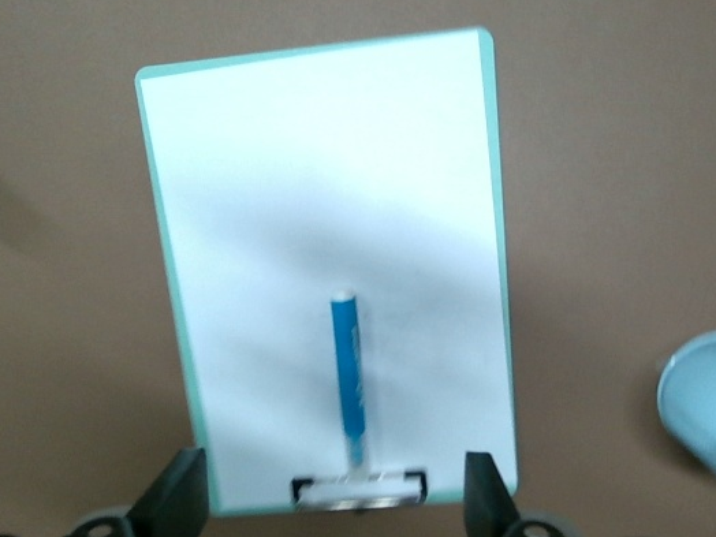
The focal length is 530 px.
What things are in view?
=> A clipboard with white paper, a blue marker, part of a light blue-green round object, and two dark gripper fingers are in view.
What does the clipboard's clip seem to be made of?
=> Shiny metal, with dark ends
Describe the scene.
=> A teal-edged clipboard holding blank white paper lies on a plain brown surface, with a blue marker resting on it near the clip. A light blue-green rounded object is partly visible at the right edge. Two dark gripper fingers show at the bottom, and soft shadows fall across the paper.
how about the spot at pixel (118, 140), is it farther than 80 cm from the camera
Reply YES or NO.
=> NO
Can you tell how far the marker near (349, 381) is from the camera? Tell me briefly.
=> The distance between the lens and the marker near (349, 381) is 34.3 cm.
